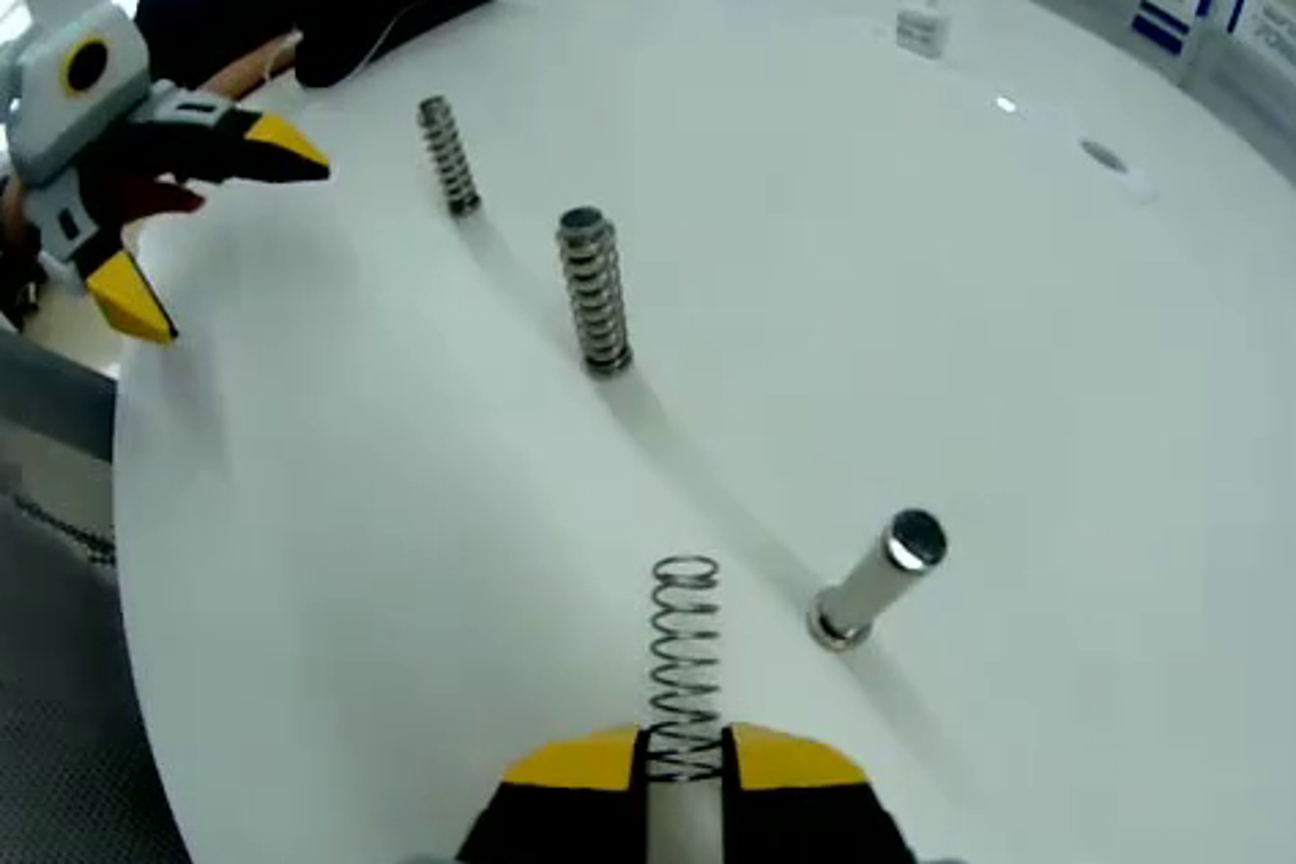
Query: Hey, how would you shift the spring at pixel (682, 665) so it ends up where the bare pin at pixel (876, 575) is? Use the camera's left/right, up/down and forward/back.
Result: 3.6 centimetres to the right, 3.0 centimetres up and 3.7 centimetres back
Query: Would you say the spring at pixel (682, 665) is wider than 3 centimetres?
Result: no
